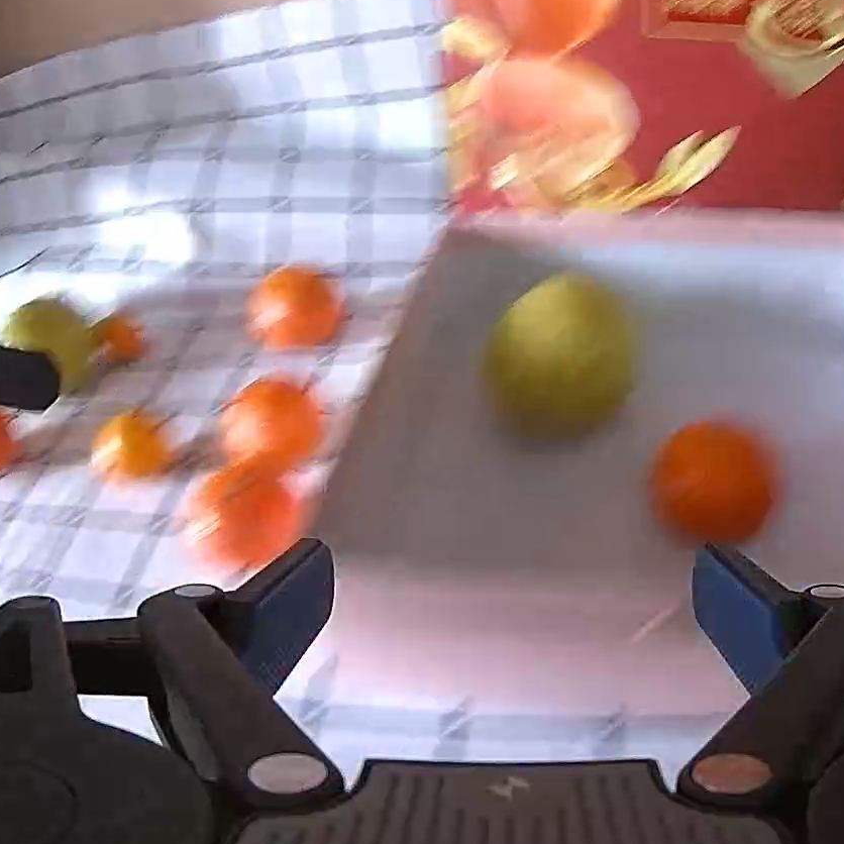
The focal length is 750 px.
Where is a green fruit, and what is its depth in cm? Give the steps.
Position in the image: (560, 356)
Edge pixels: (504, 418), (621, 301)
Apparent size = √((621 − 504)² + (418 − 301)²) = 165 px
True size ≈ 6.6 cm
Distance from the camera = focal length × true size ÷ apparent size = 750 × 6.6 ÷ 165 = 30.0 cm
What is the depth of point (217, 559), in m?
0.258
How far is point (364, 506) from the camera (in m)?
0.234
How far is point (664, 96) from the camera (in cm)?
29.5
